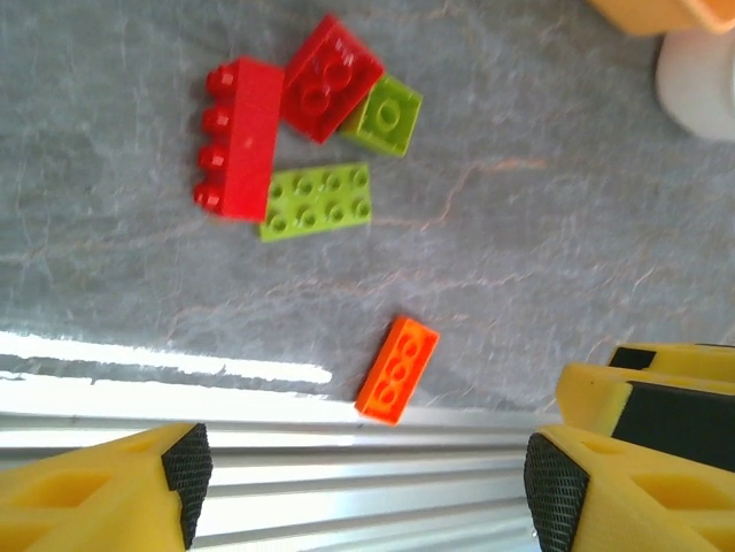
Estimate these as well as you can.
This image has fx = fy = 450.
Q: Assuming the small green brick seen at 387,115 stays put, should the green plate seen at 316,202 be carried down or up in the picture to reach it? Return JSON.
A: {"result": "up"}
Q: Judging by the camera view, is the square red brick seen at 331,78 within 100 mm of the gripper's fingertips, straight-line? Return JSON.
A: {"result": false}
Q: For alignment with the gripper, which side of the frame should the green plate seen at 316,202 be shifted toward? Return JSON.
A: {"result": "right"}
